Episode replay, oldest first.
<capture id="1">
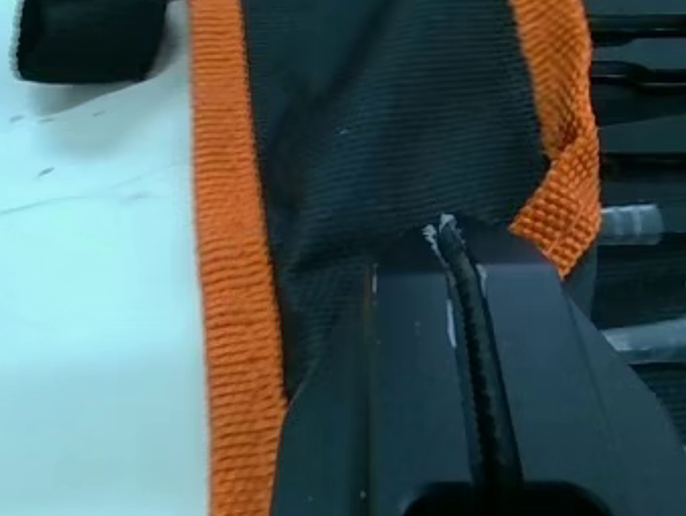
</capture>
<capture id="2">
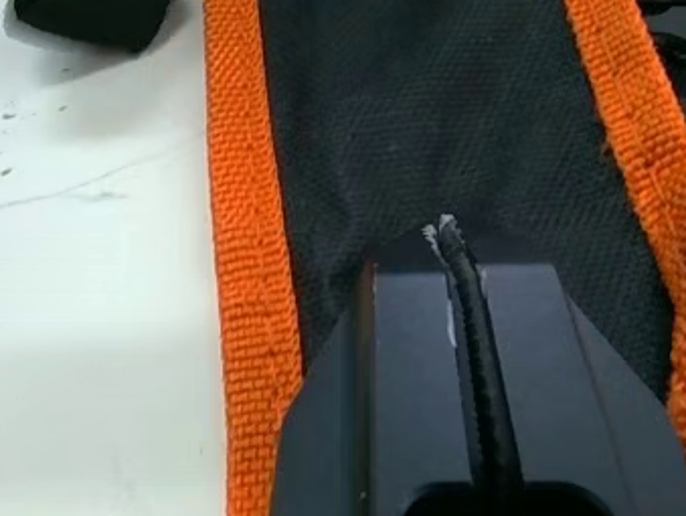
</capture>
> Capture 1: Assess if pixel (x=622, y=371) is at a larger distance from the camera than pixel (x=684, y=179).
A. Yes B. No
B
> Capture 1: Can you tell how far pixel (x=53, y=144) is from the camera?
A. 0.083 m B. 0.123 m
B
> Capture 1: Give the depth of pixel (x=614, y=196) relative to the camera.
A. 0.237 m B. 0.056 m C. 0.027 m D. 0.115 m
D
